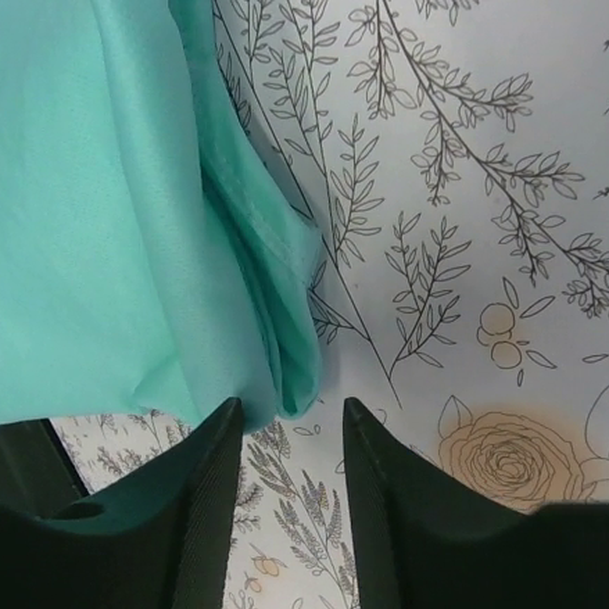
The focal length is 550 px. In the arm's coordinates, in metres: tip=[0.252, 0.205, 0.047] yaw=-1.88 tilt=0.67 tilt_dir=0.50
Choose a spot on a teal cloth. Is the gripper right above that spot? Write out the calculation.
Teal cloth: at (99, 253)
Where the gripper would land: (346, 359)
Gap right in the image ≈ -0.070 m
Gap up in the image ≈ 0.034 m
Image right, in the arm's axes = (cos(yaw), sin(yaw)) = (cos(-1.88), sin(-1.88)) = (-0.304, -0.953)
Image up, in the arm's axes = (-sin(yaw), cos(yaw)) = (0.953, -0.304)
Move = gap right · image right + gap up · image up = -0.070 · (-0.304, -0.953) + 0.034 · (0.953, -0.304) = (0.054, 0.056) m
Target = tip + move = (0.252, 0.205) + (0.054, 0.056) = (0.306, 0.261) m
Length of the move = √(0.054² + 0.056²) = 0.078 m
Lined up (within 0.02 m)? 0.078 ≥ 0.02, so no
